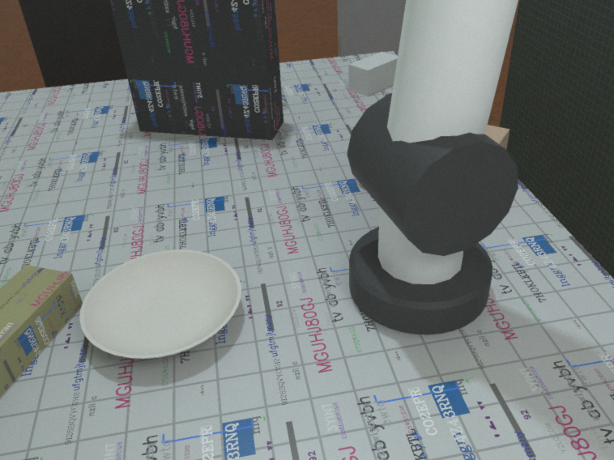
Out of the block near (373, 73) and point (490, 290), closest to the camera is point (490, 290).
Relative to the camera, point (14, 251) is deeper than the bowl near (160, 304) by 8 centimeters.
Compared with point (262, 180), point (117, 63) is farther from the lens by 116 centimeters.
